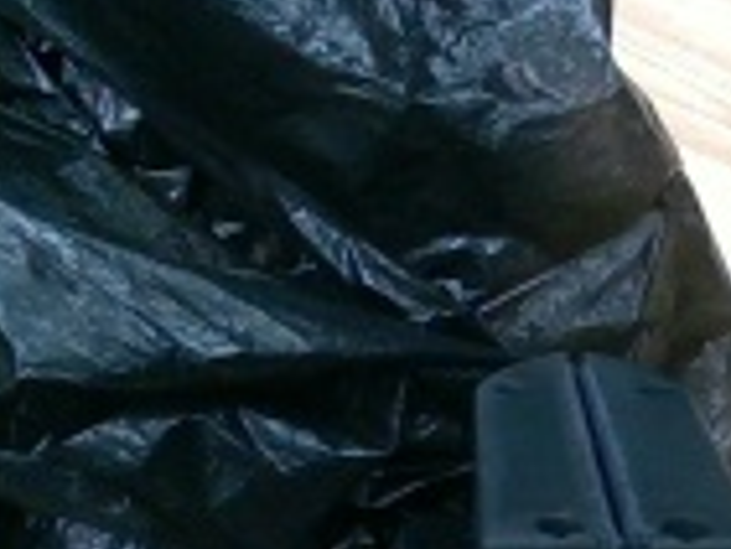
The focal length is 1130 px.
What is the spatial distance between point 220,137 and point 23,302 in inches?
1.43

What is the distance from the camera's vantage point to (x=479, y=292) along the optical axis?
14.6 centimetres

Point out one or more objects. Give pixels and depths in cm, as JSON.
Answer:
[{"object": "black plastic bag", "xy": [142, 225], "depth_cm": 13.8}]

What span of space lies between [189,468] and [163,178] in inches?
1.64

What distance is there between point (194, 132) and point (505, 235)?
41 millimetres

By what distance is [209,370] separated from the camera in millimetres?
122

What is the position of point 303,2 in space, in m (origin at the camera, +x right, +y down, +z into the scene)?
(-0.007, -0.033, 0.142)

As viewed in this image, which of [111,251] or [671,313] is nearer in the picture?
[111,251]

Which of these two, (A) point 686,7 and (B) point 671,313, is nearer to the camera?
(B) point 671,313

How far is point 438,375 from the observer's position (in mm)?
133

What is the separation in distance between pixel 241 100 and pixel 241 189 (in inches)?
0.42

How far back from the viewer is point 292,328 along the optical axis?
12.4 cm

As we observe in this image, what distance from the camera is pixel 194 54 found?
14.2cm

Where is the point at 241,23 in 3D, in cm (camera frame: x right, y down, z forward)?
(-1.4, -2.9, 13.9)

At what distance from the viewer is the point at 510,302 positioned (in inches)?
5.70

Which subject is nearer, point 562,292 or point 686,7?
point 562,292

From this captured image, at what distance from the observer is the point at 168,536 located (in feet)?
0.42

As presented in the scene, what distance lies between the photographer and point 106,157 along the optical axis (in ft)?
0.49
